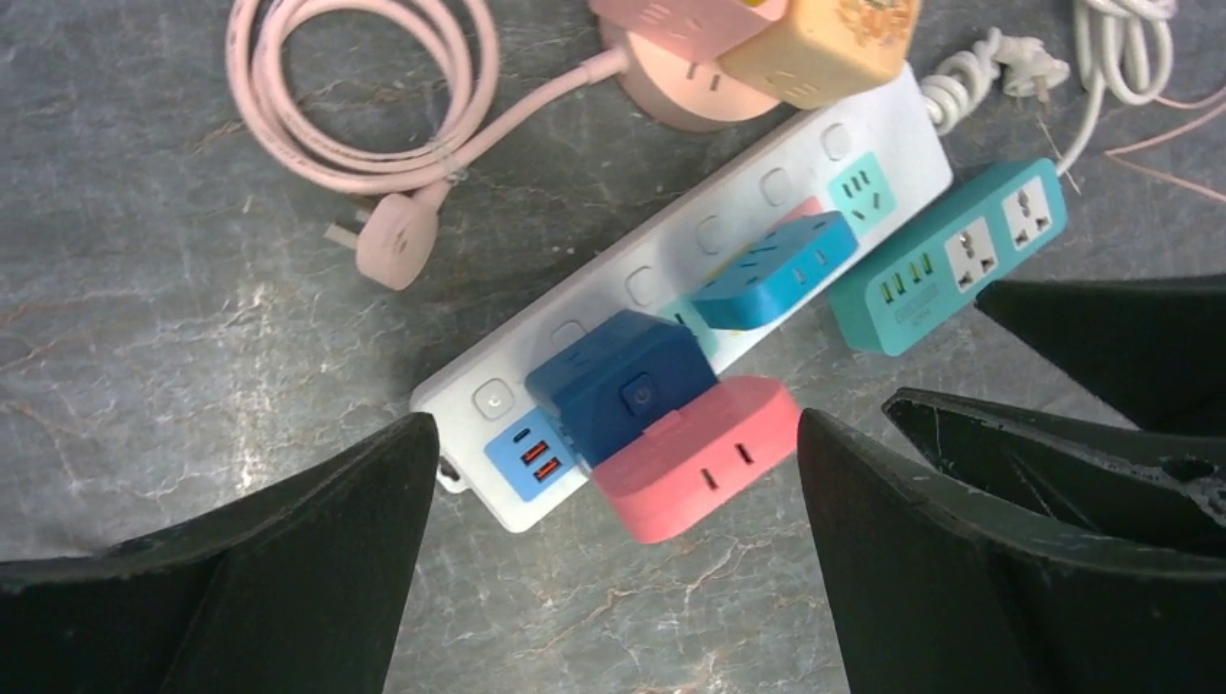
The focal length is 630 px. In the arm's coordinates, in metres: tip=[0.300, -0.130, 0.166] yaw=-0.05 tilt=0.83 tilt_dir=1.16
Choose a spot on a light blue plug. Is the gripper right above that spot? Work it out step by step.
Light blue plug: pixel (959, 246)
Where the gripper would land: (509, 360)
Gap right in the image ≈ 0.255 m
Gap up in the image ≈ 0.051 m
Image right, in the arm's axes = (cos(yaw), sin(yaw)) = (cos(-0.05), sin(-0.05)) = (0.999, -0.050)
Image up, in the arm's axes = (-sin(yaw), cos(yaw)) = (0.050, 0.999)
Move = gap right * image right + gap up * image up = 0.255 * (0.999, -0.050) + 0.051 * (0.050, 0.999) = (0.257, 0.038) m
New position = tip + move = (0.300, -0.130) + (0.257, 0.038) = (0.557, -0.092) m
Distance to move = sqrt(0.257^2 + 0.038^2) = 0.260 m
Lined up (within 0.02 m)? 0.260 >= 0.02, so no
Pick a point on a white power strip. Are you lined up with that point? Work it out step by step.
White power strip: pixel (853, 159)
Where the gripper would land: (509, 360)
Gap right in the image ≈ 0.178 m
Gap up in the image ≈ 0.093 m
Image right, in the arm's axes = (cos(yaw), sin(yaw)) = (cos(-0.05), sin(-0.05)) = (0.999, -0.050)
Image up, in the arm's axes = (-sin(yaw), cos(yaw)) = (0.050, 0.999)
Move = gap right * image right + gap up * image up = 0.178 * (0.999, -0.050) + 0.093 * (0.050, 0.999) = (0.182, 0.084) m
New position = tip + move = (0.300, -0.130) + (0.182, 0.084) = (0.482, -0.046) m
Distance to move = sqrt(0.182^2 + 0.084^2) = 0.200 m
Lined up (within 0.02 m)? 0.200 >= 0.02, so no
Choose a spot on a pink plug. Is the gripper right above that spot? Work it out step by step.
Pink plug: pixel (722, 440)
Where the gripper would land: (509, 360)
Gap right in the image ≈ 0.038 m
Gap up in the image ≈ -0.010 m
Image right, in the arm's axes = (cos(yaw), sin(yaw)) = (cos(-0.05), sin(-0.05)) = (0.999, -0.050)
Image up, in the arm's axes = (-sin(yaw), cos(yaw)) = (0.050, 0.999)
Move = gap right * image right + gap up * image up = 0.038 * (0.999, -0.050) + (-0.010) * (0.050, 0.999) = (0.037, -0.012) m
New position = tip + move = (0.300, -0.130) + (0.037, -0.012) = (0.337, -0.142) m
Distance to move = sqrt(0.037^2 + (-0.012)^2) = 0.039 m
Lined up (within 0.02 m)? 0.039 >= 0.02, so no
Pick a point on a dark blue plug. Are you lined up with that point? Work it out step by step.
Dark blue plug: pixel (632, 372)
Where the gripper would land: (509, 360)
Gap right in the image ≈ 0.033 m
Gap up in the image ≈ 0.002 m
Image right, in the arm's axes = (cos(yaw), sin(yaw)) = (cos(-0.05), sin(-0.05)) = (0.999, -0.050)
Image up, in the arm's axes = (-sin(yaw), cos(yaw)) = (0.050, 0.999)
Move = gap right * image right + gap up * image up = 0.033 * (0.999, -0.050) + 0.002 * (0.050, 0.999) = (0.033, 0.000) m
New position = tip + move = (0.300, -0.130) + (0.033, 0.000) = (0.333, -0.130) m
Distance to move = sqrt(0.033^2 + 0.000^2) = 0.033 m
Lined up (within 0.02 m)? 0.033 >= 0.02, so no
